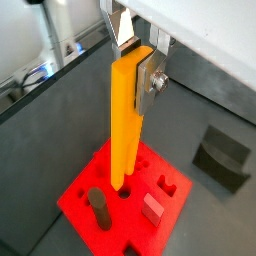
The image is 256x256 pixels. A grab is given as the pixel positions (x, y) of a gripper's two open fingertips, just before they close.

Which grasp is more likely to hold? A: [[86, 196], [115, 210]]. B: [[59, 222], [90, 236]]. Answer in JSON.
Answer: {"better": "A", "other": "misses"}

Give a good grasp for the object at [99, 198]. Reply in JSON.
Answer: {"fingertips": [[87, 215], [111, 197]]}

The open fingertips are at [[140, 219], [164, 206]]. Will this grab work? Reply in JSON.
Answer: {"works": true}

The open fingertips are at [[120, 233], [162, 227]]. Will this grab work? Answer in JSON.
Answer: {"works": false, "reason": "slips"}

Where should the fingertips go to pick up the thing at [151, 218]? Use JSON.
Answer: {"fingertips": [[136, 193], [168, 232]]}

